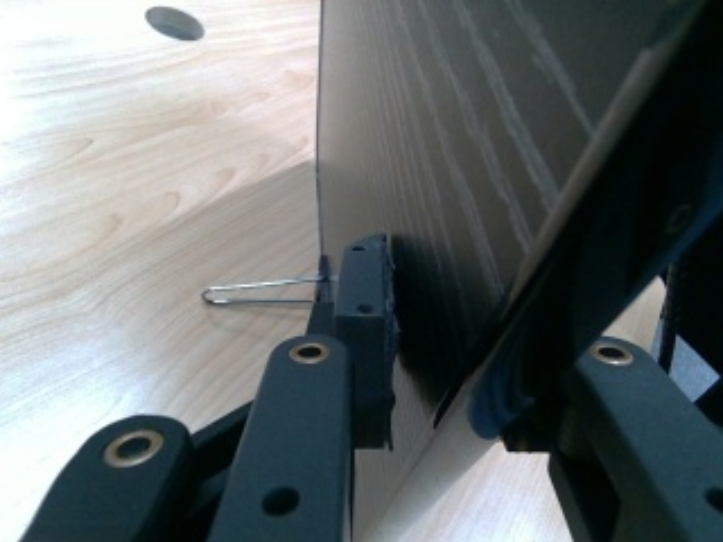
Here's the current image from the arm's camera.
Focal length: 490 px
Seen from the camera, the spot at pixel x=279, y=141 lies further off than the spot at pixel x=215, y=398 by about 0.144 meters.
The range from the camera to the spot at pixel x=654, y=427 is 0.059 meters.
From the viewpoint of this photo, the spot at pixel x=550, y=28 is 0.049 meters away.
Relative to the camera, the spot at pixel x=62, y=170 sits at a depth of 0.304 meters.
